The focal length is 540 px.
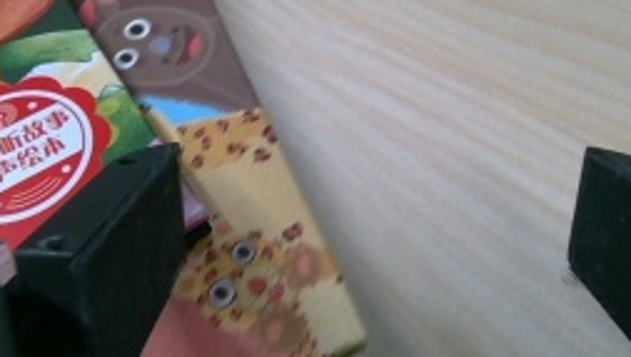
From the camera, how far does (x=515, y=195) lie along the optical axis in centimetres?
14.5

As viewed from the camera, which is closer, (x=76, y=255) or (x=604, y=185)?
(x=76, y=255)

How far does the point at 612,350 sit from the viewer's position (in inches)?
4.99

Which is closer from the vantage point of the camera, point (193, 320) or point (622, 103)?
point (193, 320)

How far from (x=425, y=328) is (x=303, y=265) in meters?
0.040

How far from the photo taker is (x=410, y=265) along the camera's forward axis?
0.448 ft

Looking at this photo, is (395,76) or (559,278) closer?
(559,278)

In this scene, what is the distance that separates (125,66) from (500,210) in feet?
0.333

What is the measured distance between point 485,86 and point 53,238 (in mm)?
132

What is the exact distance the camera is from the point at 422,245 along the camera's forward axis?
0.139m

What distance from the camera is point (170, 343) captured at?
10.2 centimetres

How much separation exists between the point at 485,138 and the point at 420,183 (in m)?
0.024

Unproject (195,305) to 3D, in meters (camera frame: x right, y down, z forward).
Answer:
(-0.022, 0.024, 0.105)

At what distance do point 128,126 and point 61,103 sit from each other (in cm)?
1.7

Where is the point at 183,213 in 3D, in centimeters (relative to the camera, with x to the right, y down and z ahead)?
(-2.5, 0.6, 10.3)

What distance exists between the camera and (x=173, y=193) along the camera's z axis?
86mm

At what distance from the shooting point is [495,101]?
0.159 metres

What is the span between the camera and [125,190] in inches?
2.96

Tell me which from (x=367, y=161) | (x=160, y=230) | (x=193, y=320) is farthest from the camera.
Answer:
(x=367, y=161)

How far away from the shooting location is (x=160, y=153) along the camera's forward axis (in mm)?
86

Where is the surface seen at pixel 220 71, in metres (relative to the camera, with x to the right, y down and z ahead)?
(-0.023, -0.026, 0.129)

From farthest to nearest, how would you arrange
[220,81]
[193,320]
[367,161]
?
[367,161]
[220,81]
[193,320]
